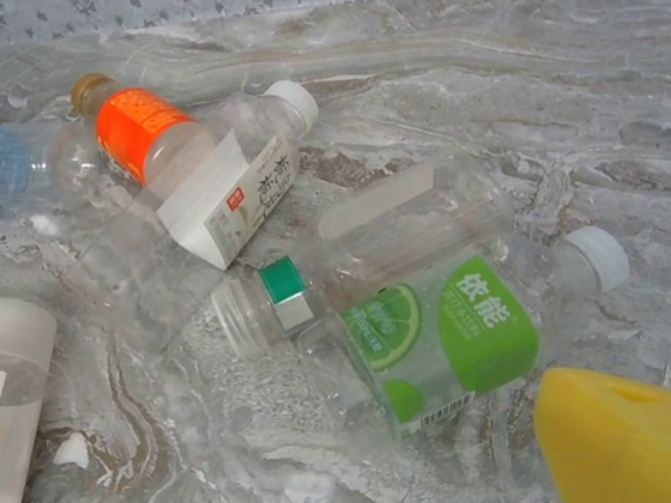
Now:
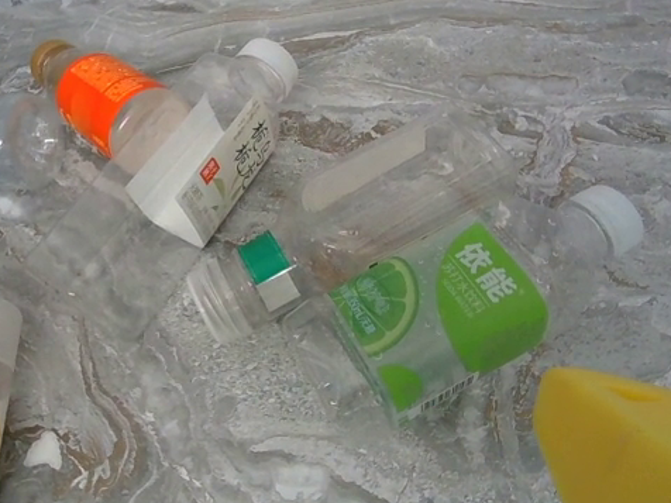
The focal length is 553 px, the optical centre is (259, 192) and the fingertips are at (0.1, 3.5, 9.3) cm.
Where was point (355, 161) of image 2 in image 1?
[368, 195]
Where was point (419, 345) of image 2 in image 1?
[420, 363]
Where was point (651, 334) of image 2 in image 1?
[637, 366]
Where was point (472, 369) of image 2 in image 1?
[468, 388]
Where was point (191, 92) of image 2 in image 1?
[218, 126]
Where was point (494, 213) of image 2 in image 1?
[492, 247]
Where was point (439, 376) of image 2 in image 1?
[437, 393]
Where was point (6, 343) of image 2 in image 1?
[43, 348]
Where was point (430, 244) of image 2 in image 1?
[434, 273]
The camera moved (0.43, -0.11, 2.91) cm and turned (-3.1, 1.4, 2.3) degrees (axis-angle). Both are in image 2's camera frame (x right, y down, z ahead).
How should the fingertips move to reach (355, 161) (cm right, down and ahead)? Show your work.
Same point in image 1: (368, 195)
Lens distortion: small
With the camera's turn undone = (368, 195) rotated by (3.1, -1.4, -2.3) degrees = (354, 161)
Parallax in x = 354 - 355 = -1 px, too small to triangulate
Depth by eye ≈ 30.7 cm
Right of the camera = (x - centre x) × depth / focal length = (355 - 259) × 30.7 / 553 = 5.3 cm
Down from the camera = (y - centre y) × depth / focal length = (161 - 192) × 30.7 / 553 = -1.7 cm
From the fingertips = (right, down, depth) - fingertips = (5.3, -1.7, 30.7) - (0.1, 3.5, 9.3) = (5.2, -5.2, 21.4) cm
Between the fingers? no
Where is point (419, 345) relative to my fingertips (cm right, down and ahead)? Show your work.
Same point in image 1: (420, 363)
Lens distortion: small
With the camera's turn undone = (420, 363) rotated by (3.1, -1.4, -2.3) degrees = (409, 324)
Parallax in y = 324 - 345 = -21 px
Pixels from centre = 324 - 192 = 132 px
Depth = (focal length × move down - pixels from centre × move ahead) / parallax = (553 × (-0.11) - 132 × 2.91) / (-21) = (-60.83 - 384.12) / (-21) = -444.95 / (-21) = 21.2 cm
Right of the camera = (x - centre x) × depth / focal length = (419 - 259) × 21.2 / 553 = 6.1 cm
Down from the camera = (y - centre y) × depth / focal length = (345 - 192) × 21.2 / 553 = 5.9 cm
From the fingertips = (right, down, depth) - fingertips = (6.1, 5.9, 21.2) - (0.1, 3.5, 9.3) = (6.0, 2.4, 11.9) cm
Between the fingers? no
